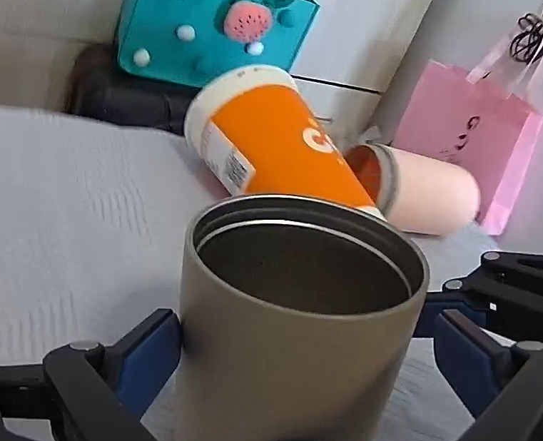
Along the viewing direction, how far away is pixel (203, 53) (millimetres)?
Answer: 822 mm
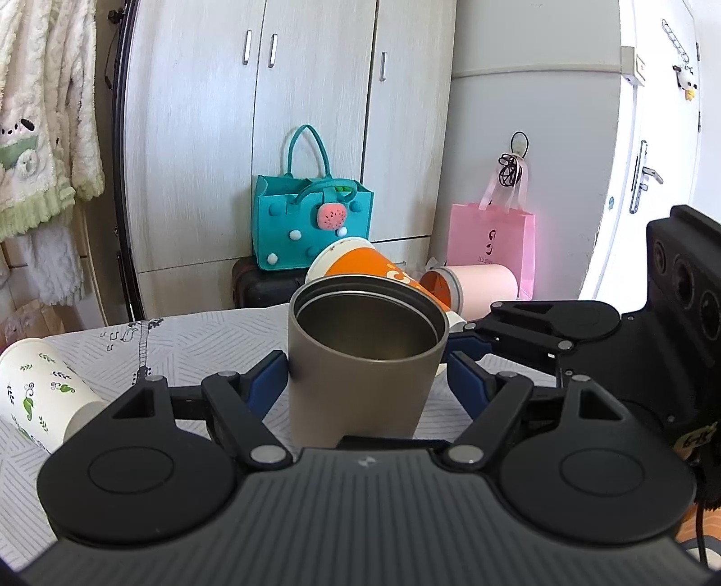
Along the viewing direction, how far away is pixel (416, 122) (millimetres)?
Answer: 1068 mm
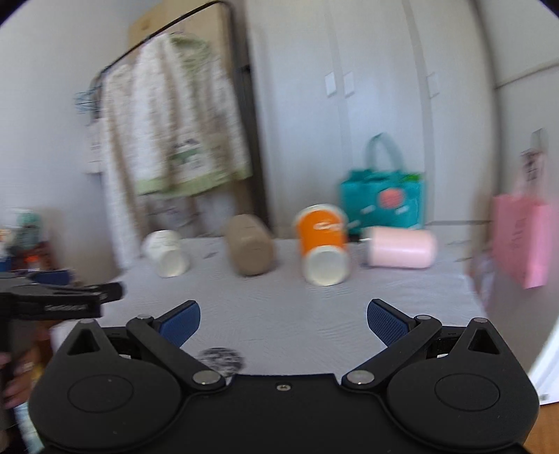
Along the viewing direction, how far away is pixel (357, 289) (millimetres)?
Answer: 343 mm
